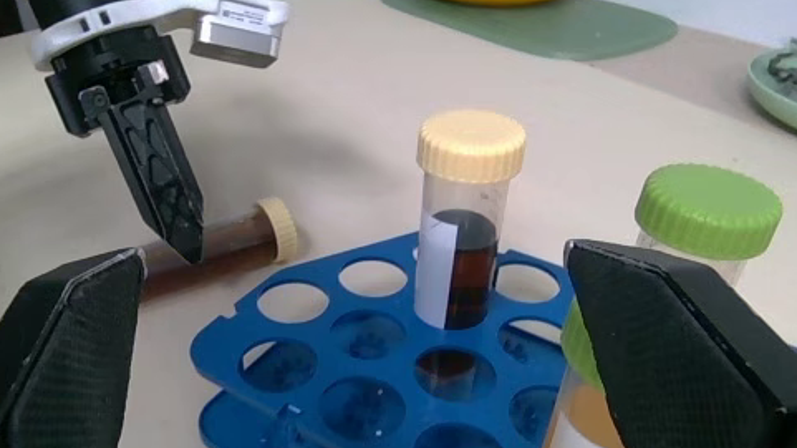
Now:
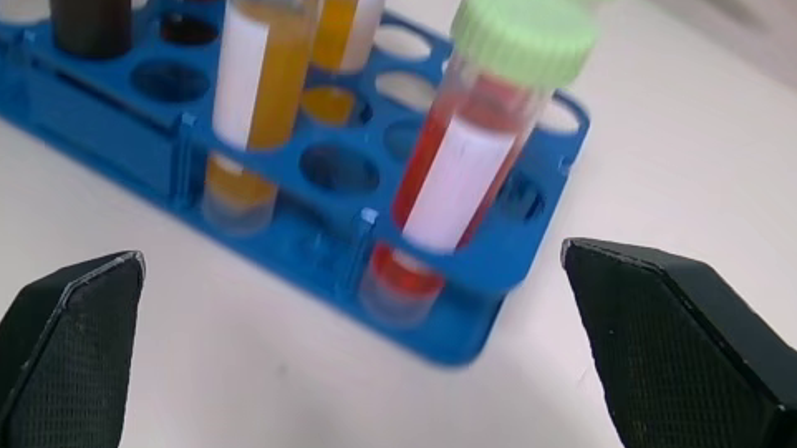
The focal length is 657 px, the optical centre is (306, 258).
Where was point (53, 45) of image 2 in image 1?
[318, 419]
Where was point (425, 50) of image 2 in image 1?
hidden
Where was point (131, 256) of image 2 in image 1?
on the gripper
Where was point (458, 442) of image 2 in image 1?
out of view
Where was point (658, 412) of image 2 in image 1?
on the gripper
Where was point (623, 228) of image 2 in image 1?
out of view
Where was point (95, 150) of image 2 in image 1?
out of view
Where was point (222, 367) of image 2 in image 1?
out of view
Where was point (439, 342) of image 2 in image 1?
out of view
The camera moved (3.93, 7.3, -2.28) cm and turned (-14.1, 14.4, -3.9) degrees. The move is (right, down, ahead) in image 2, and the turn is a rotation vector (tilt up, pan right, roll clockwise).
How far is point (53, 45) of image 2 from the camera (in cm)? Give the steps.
In image 1: (318, 419)
Lens distortion: small
With the camera's turn undone = (318, 419) rotated by (14.1, -14.4, 3.9) degrees = (146, 250)
Shift in y = 250 - 45 = 205 px
Pixels from centre = 250 - 258 = -8 px
Depth = (focal length · move down - pixels from centre · move ahead) / shift = (657 · 7.3 - (-8) · (-2.28)) / 205 = (4796.1 - 18.24) / 205 = 4777.86 / 205 = 23.3 cm
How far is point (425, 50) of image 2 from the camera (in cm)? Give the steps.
In image 1: hidden, so can't triangulate
Estimated depth ≈ 33.9 cm
